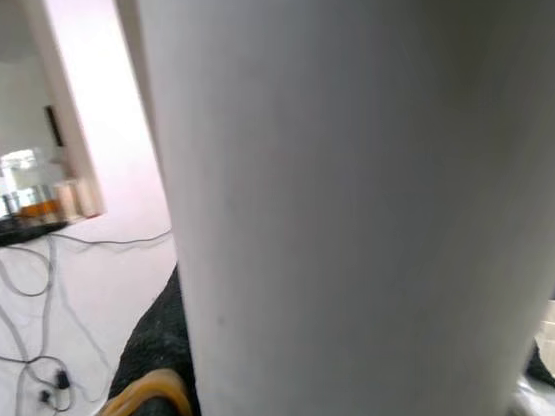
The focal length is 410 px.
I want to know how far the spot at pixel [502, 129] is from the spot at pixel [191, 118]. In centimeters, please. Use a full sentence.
As the crow flies, the spot at pixel [502, 129] to the spot at pixel [191, 118] is 3.7 cm.
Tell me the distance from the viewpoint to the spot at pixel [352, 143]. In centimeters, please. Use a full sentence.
The distance from the camera to the spot at pixel [352, 143] comes out to 4.5 cm.
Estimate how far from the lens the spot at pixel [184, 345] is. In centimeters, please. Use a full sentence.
Seen from the camera, the spot at pixel [184, 345] lies at a depth of 6.9 cm.
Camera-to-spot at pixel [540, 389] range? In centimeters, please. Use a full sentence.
The distance from the camera to the spot at pixel [540, 389] comes out to 6.7 cm.
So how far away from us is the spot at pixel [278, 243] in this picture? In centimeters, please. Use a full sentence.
The spot at pixel [278, 243] has a depth from the camera of 5.2 cm.
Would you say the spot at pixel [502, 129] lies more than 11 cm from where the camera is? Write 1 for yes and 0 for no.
0
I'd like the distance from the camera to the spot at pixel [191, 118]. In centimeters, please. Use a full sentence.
From the look of it, the spot at pixel [191, 118] is 5.2 cm from the camera.
